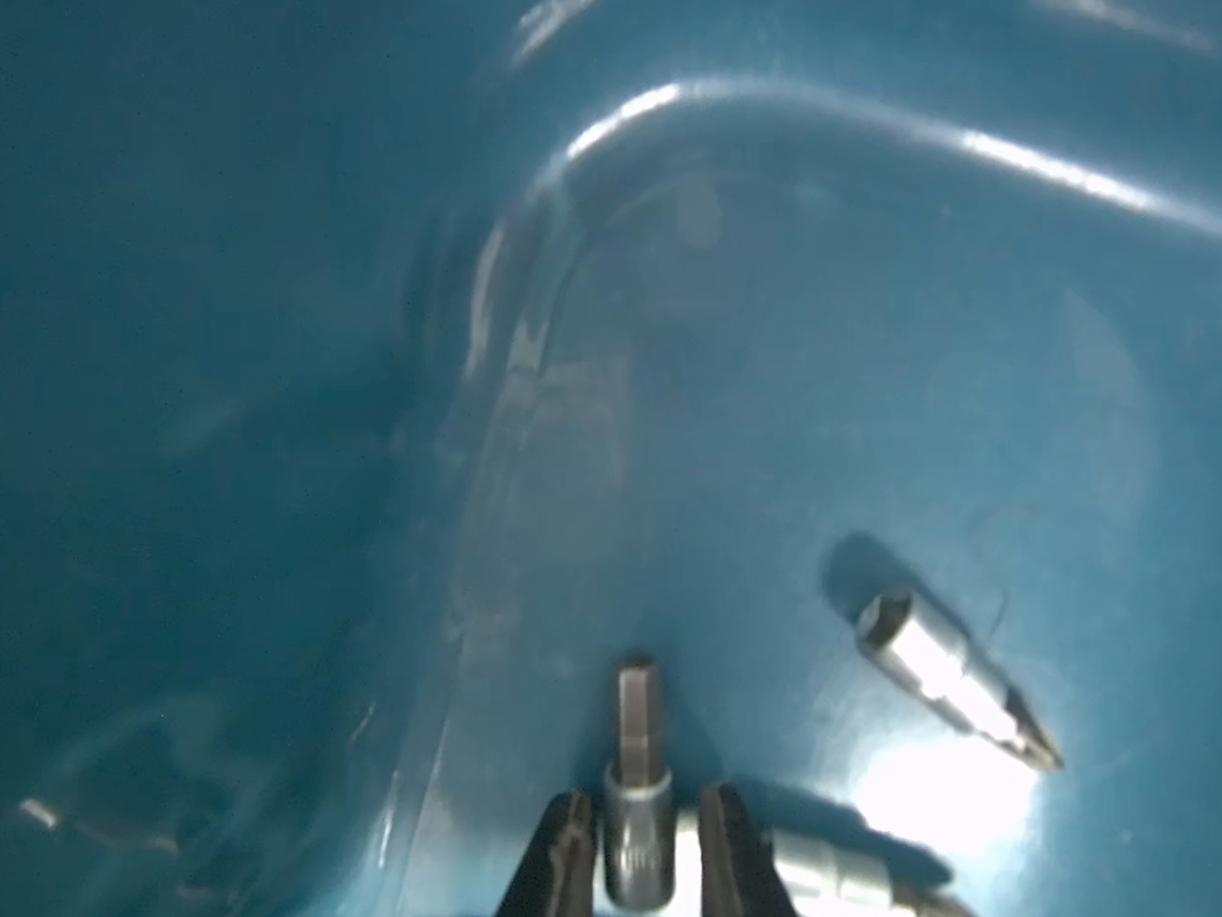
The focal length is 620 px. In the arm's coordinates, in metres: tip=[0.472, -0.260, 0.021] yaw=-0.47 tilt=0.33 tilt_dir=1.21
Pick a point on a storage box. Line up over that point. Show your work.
Storage box: at (957, 338)
Going straight down, the gripper lands at: (616, 813)
Gap right in the picture ≈ 0.044 m
Gap up in the picture ≈ 0.066 m
Picture right, in the arm's axes = (cos(yaw), sin(yaw)) = (cos(-0.47), sin(-0.47)) = (0.892, -0.453)
Picture up, in the arm's axes = (-sin(yaw), cos(yaw)) = (0.453, 0.892)
Move = gap right × picture right + gap up × picture up = 0.044 × (0.892, -0.453) + 0.066 × (0.453, 0.892) = (0.069, 0.039) m
Target = tip + move = (0.472, -0.260) + (0.069, 0.039) = (0.541, -0.221) m
Length of the move = √(0.069² + 0.039²) = 0.079 m
Lined up before moving (within 0.02 m)? 0.079 ≥ 0.02, so no
